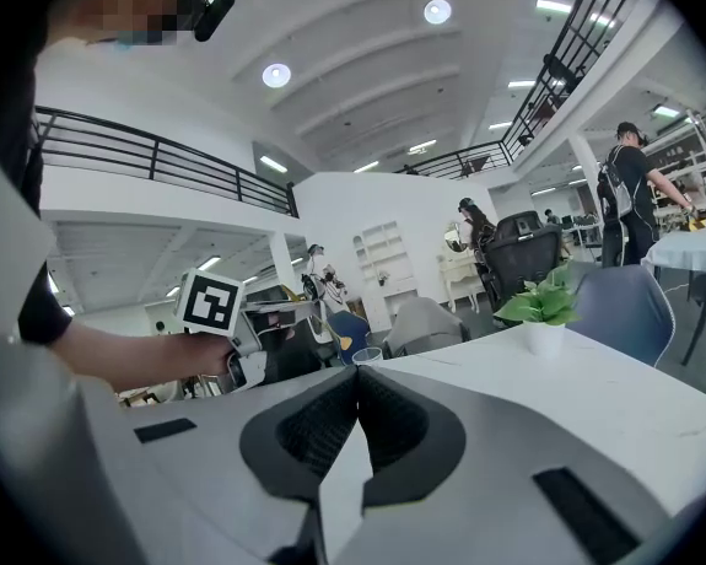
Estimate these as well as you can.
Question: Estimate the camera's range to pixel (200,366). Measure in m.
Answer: Its depth is about 0.18 m.

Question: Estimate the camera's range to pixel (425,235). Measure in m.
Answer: Its depth is about 3.10 m.

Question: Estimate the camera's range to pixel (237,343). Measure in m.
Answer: Its depth is about 0.20 m.

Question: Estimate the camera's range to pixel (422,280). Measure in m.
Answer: Its depth is about 3.12 m.

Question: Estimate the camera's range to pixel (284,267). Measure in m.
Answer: Its depth is about 3.26 m.

